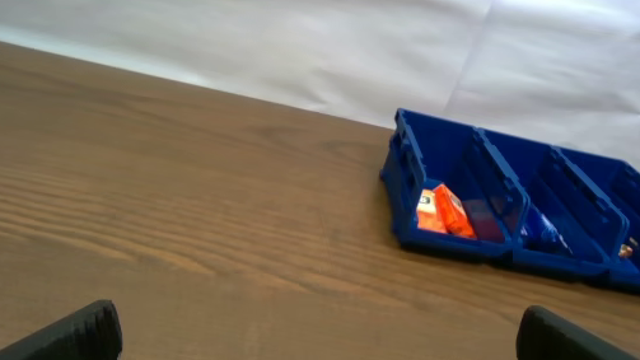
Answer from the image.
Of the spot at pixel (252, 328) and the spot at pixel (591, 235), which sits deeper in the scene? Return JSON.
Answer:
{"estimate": "spot at pixel (591, 235)"}
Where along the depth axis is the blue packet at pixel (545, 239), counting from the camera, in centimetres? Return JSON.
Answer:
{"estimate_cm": 39.7}
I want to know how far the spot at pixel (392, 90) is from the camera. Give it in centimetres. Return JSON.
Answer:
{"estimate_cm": 58.9}
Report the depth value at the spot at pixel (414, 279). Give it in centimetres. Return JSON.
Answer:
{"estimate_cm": 36.7}
